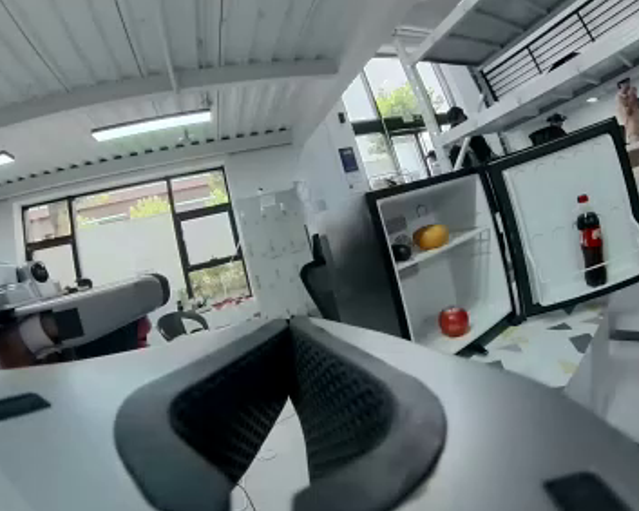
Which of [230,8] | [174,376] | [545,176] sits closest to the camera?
[174,376]

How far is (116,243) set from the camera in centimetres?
354.3

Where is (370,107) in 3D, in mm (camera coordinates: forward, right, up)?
(4728, 1042, 2788)

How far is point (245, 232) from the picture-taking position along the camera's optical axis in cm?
390.1

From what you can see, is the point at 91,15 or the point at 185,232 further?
the point at 185,232

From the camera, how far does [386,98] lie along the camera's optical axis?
16.254 ft

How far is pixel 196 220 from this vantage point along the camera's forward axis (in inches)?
156.04

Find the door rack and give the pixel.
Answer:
[592, 241]

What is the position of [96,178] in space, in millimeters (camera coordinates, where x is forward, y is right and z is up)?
(3222, -3337, 978)

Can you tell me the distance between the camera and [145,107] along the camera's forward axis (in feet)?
7.50

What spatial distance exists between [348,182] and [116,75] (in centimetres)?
361.8

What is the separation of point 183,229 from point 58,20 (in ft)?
10.68

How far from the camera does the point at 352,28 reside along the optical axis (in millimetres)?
1909

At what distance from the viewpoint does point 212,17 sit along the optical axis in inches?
54.37

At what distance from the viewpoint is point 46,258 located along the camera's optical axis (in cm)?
321.6

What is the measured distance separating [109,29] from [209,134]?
2.33m

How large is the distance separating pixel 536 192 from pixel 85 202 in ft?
16.45

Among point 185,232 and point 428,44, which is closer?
point 428,44
